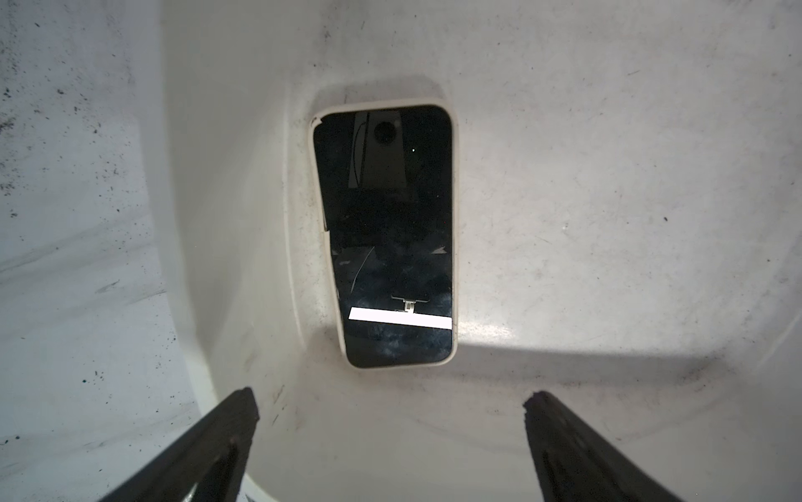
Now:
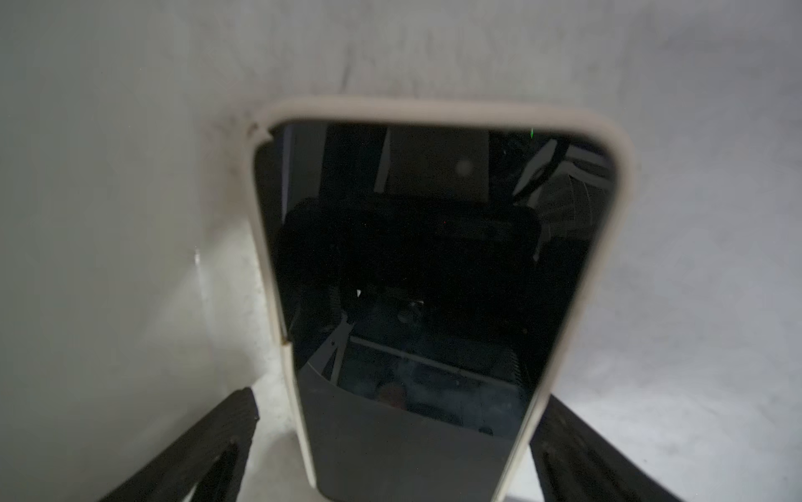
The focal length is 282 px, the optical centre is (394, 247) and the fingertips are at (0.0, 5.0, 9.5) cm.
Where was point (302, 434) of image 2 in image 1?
[336, 303]
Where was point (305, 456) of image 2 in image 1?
[338, 324]
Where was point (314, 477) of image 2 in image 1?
[344, 343]
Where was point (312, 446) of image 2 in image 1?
[341, 313]
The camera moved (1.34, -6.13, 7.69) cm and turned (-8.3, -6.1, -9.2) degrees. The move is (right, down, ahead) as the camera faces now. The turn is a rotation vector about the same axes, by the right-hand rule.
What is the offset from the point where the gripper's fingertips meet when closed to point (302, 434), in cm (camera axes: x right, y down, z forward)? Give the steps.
In image 1: (336, 303)
Lens distortion: small
Without the rotation = (336, 303) rotated by (8.3, 6.1, 9.2) degrees = (363, 254)
Parallax in y = 254 − 434 = -180 px
Pixels from centre = 254 − 247 = 7 px
Depth = (focal length × move down − pixels from centre × move ahead) ÷ parallax = (282 × (-6.13) − 7 × 7.69) ÷ (-180) = (-1728.66 − 53.83) ÷ (-180) = -1782.49 ÷ (-180) = 9.9 cm
Right of the camera ≈ -3.2 cm
Down from the camera ≈ 6.2 cm
Offset = (right, down, depth) − fingertips = (-3.2, 6.2, 9.9) − (0.0, 5.0, 9.5) = (-3.2, 1.2, 0.4) cm
Is that point where the fingertips would close? maybe
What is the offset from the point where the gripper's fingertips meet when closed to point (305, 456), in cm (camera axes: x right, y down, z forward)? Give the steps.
In image 1: (338, 324)
Lens distortion: small
Without the rotation = (338, 324) rotated by (8.3, 6.1, 9.2) degrees = (362, 274)
Parallax in y = 274 − 456 = -182 px
Pixels from centre = 274 − 247 = 27 px
Depth = (focal length × move down − pixels from centre × move ahead) ÷ parallax = (282 × (-6.13) − 27 × 7.69) ÷ (-182) = (-1728.66 − 207.63) ÷ (-182) = -1936.29 ÷ (-182) = 10.6 cm
Right of the camera ≈ -3.4 cm
Down from the camera ≈ 7.4 cm
Offset = (right, down, depth) − fingertips = (-3.4, 7.4, 10.6) − (0.0, 5.0, 9.5) = (-3.4, 2.4, 1.1) cm
Is that point where the fingertips would close? no
